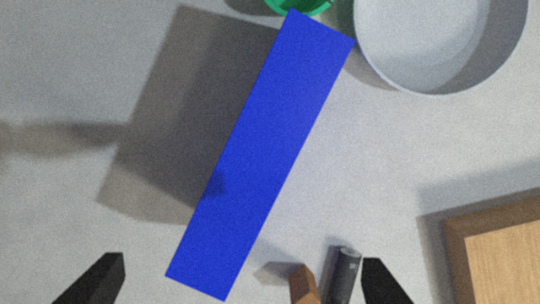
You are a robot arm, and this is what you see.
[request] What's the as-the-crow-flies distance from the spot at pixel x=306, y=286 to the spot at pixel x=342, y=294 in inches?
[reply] 1.7 inches
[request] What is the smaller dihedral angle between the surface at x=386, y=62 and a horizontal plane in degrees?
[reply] 35°
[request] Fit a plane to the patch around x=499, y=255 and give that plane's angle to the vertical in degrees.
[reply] 90°
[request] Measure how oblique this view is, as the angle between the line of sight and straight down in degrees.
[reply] 10°
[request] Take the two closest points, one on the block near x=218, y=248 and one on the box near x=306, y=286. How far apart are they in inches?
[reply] 2.6 inches
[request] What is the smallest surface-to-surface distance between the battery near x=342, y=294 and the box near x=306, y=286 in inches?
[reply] 0.6 inches
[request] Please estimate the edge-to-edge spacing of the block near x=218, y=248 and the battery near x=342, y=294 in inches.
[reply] 3.5 inches
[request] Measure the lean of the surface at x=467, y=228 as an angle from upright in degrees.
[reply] 0°
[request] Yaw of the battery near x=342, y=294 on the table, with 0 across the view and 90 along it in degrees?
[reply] 78°
